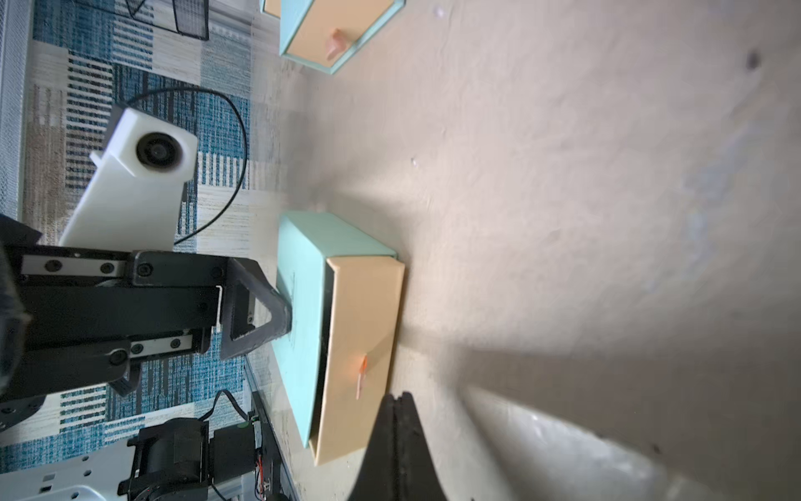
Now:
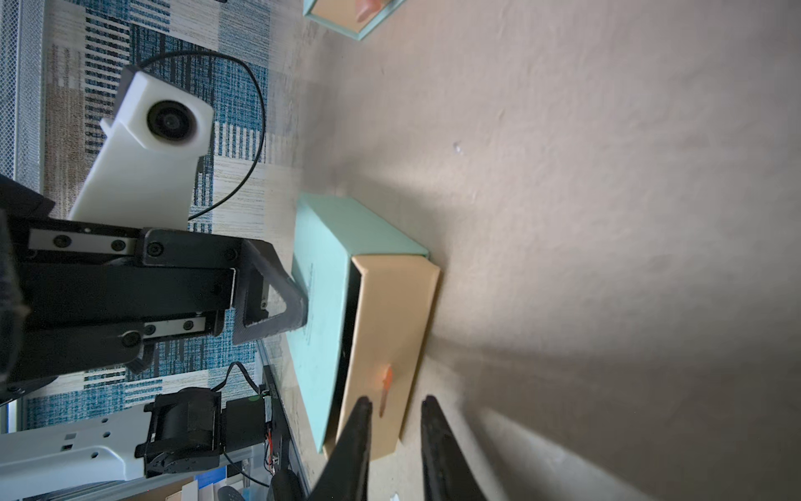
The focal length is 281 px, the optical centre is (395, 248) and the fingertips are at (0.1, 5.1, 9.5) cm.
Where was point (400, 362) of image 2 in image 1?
[375, 352]
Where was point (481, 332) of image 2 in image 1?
[440, 315]
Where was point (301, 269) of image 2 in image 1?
[284, 280]
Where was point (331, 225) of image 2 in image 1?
[309, 234]
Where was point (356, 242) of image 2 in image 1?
[331, 246]
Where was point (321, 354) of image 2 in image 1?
[304, 355]
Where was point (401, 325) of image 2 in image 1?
[375, 319]
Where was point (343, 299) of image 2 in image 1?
[321, 298]
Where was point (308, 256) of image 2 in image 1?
[290, 267]
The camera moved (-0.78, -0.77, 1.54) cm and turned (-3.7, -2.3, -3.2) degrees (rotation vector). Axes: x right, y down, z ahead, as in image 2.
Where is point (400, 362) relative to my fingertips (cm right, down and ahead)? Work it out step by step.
Same point in image 1: (375, 352)
Lens distortion: small
Corrected for the turn = (375, 352) rotated by (3.7, 2.3, 3.2) degrees = (381, 331)
Parallax in y = 331 - 362 = -31 px
Pixels from centre = 331 - 248 = 83 px
Depth = (focal length * move down - pixels from centre * move ahead) / parallax = (281 * (-0.77) - 83 * 1.54) / (-31) = (-216.37 - 127.82) / (-31) = -344.19 / (-31) = 11.1 cm
Right of the camera ~ 0.2 cm
Down from the camera ~ 4.2 cm
From the fingertips = (right, down, depth) - fingertips = (0.2, 4.2, 11.1) - (0.1, 5.1, 9.5) = (0.1, -0.9, 1.6) cm
Between the fingers? no
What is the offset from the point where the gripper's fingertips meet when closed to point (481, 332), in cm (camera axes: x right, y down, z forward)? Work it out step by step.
Same point in image 1: (440, 315)
Lens distortion: small
Corrected for the turn = (440, 315) rotated by (3.7, 2.3, 3.2) degrees = (448, 299)
Parallax in x = 448 - 481 = -33 px
Pixels from centre = 448 - 395 = 53 px
Depth = (focal length * move right - pixels from centre * move ahead) / parallax = (281 * (-0.78) - 53 * 1.54) / (-33) = (-219.18 - 81.62) / (-33) = -300.8 / (-33) = 9.1 cm
Right of the camera ~ 2.8 cm
Down from the camera ~ 2.5 cm
From the fingertips = (right, down, depth) - fingertips = (2.8, 2.5, 9.1) - (0.1, 5.1, 9.5) = (2.7, -2.6, -0.4) cm
Between the fingers? no
